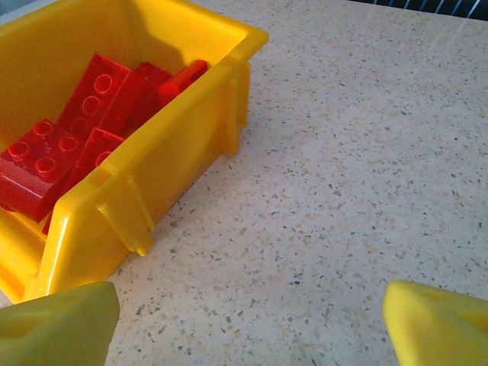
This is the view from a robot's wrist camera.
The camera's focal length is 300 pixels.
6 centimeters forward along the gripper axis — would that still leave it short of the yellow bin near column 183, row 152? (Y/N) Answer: Y
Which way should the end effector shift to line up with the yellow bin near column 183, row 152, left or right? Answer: For the yellow bin near column 183, row 152, it's left.
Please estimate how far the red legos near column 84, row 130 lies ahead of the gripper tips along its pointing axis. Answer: 11.7 centimeters ahead.
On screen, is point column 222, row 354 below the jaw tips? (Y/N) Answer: Y.
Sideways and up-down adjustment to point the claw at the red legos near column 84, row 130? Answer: Needs 10.5 centimeters left and 2.1 centimeters up to point at the red legos near column 84, row 130.
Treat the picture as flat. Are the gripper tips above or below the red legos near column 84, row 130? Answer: The gripper tips appear below the red legos near column 84, row 130 in the picture.
